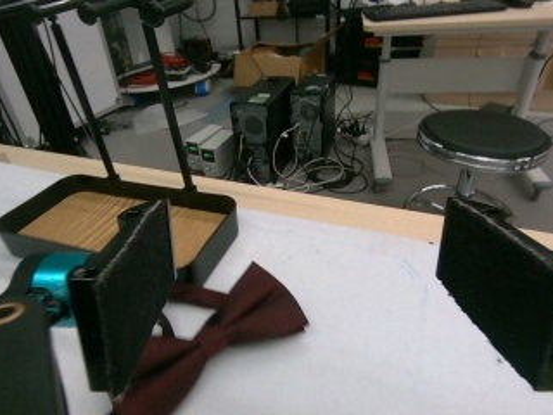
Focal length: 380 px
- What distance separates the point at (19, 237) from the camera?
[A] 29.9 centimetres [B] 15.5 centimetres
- A
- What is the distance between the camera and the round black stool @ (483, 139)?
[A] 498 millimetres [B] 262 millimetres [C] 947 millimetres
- C
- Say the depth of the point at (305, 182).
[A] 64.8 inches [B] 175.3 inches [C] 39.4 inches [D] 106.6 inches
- A
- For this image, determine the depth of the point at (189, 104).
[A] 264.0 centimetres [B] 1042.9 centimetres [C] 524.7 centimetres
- A
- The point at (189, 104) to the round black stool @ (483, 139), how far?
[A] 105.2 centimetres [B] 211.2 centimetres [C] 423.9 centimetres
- B
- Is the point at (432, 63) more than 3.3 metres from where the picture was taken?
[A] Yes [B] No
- B
